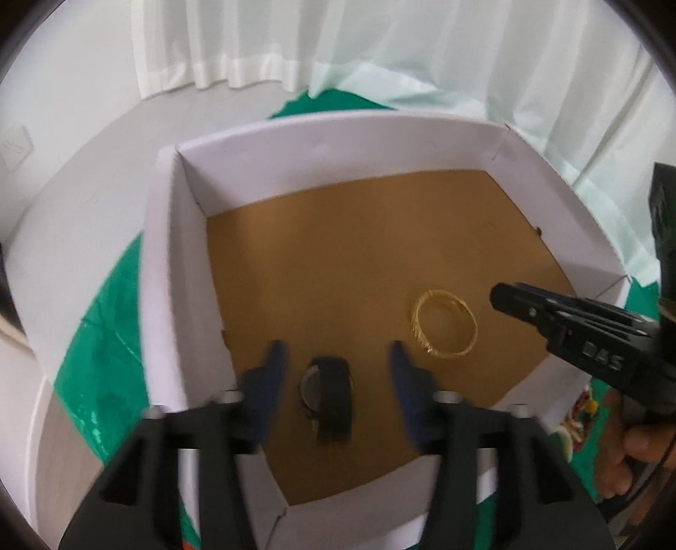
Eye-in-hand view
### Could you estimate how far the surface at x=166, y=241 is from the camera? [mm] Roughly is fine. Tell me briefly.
126 millimeters.

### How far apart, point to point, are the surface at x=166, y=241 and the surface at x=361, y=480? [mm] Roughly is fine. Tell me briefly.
My estimate is 211 millimeters.

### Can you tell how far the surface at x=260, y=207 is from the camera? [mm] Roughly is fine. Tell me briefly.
Around 271 millimeters.

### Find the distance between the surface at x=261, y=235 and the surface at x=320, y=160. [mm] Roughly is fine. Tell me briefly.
I get 101 millimeters.

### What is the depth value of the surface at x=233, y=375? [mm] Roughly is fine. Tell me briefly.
That's 176 millimeters.

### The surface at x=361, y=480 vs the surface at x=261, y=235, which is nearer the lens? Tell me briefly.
The nearer one is the surface at x=361, y=480.

